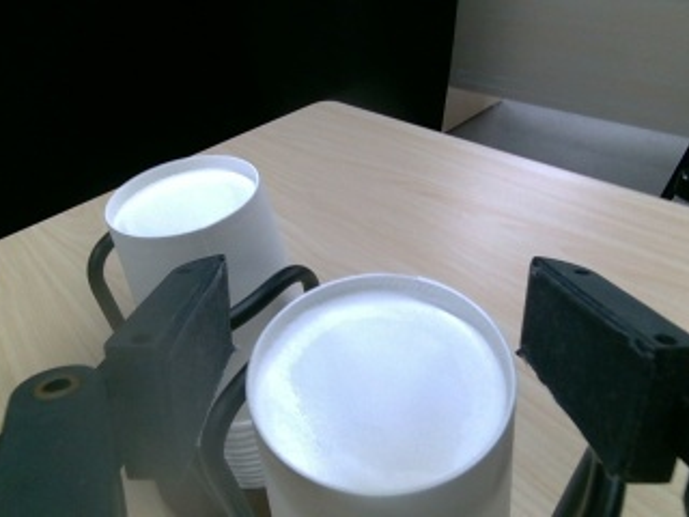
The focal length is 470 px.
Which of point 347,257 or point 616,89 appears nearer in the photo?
point 347,257

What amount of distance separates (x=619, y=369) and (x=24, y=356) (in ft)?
1.19

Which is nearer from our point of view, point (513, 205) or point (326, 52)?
point (513, 205)

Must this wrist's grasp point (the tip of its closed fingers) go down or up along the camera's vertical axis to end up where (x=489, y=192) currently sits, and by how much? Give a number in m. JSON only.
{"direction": "up", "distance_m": 0.065}

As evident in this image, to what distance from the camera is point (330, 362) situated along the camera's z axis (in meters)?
0.10

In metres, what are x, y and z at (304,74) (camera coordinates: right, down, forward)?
(-0.091, -0.421, 1.065)

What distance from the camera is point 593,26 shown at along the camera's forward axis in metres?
1.32

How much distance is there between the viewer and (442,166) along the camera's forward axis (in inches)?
18.21

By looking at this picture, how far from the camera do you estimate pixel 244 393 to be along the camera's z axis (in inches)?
4.57

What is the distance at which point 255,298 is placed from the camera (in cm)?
14.7

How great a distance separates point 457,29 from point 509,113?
565 millimetres

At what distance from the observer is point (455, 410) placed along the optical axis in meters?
0.09

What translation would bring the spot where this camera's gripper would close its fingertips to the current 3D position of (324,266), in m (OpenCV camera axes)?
(-0.022, -0.001, 0.248)

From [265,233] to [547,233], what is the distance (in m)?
0.28

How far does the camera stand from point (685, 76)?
4.022 ft

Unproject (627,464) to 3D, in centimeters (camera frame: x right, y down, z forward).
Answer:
(4.2, 3.1, 7.0)

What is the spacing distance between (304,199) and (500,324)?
0.22 meters

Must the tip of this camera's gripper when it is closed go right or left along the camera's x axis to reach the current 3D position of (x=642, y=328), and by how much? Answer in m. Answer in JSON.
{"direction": "right", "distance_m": 0.037}

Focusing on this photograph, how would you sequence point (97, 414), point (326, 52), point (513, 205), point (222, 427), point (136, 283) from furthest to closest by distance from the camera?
point (326, 52) → point (513, 205) → point (136, 283) → point (222, 427) → point (97, 414)

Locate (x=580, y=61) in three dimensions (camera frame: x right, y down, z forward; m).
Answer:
(0.696, -0.582, 1.387)

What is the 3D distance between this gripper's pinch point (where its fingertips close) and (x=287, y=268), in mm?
53

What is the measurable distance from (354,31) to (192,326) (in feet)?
3.84

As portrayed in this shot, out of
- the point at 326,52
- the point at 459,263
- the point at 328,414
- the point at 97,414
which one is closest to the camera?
the point at 97,414

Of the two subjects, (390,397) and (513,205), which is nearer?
(390,397)

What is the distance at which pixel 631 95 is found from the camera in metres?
1.33

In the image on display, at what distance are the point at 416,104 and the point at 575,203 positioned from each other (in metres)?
1.01

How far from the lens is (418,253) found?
36.1 centimetres
